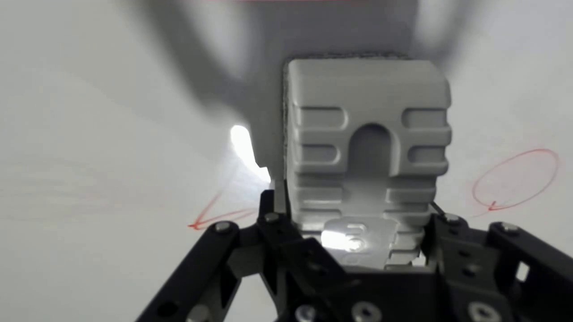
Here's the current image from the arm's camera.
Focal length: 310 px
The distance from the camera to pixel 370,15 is 0.129 meters.
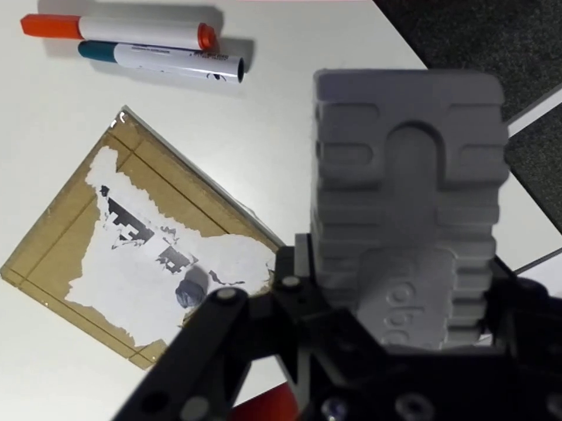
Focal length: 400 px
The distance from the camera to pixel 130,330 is 0.496 meters.
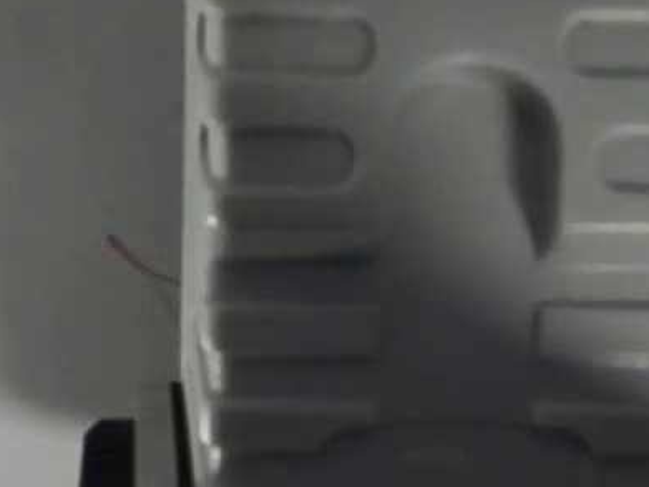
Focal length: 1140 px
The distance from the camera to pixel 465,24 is 0.121 meters.
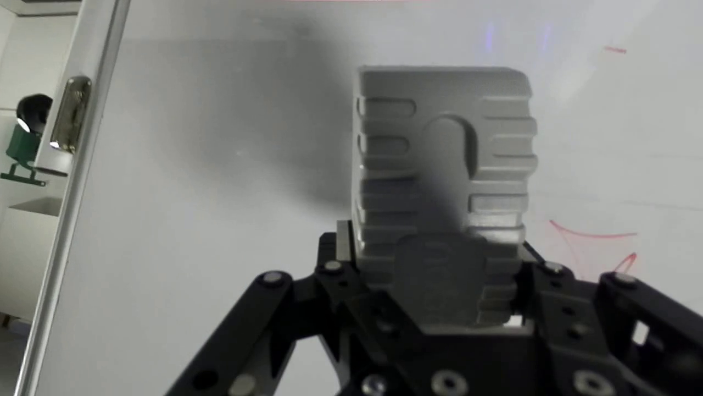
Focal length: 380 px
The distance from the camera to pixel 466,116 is 0.118 meters.
